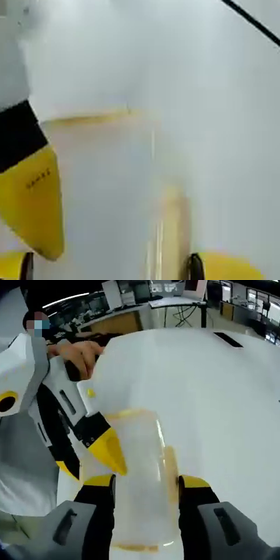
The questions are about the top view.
point-to-point distance pixel [229, 275]–the white table seen at [255, 95] - 199 mm
3D distance between pixel [209, 35] and pixel [257, 188] - 218 mm
pixel [185, 135] z distance from camera - 249 mm
estimated depth of pixel [257, 188] - 199 mm
depth reading for pixel [124, 258] - 190 mm
pixel [209, 35] camera distance - 341 mm
camera-to-pixel [229, 275] distance - 96 mm
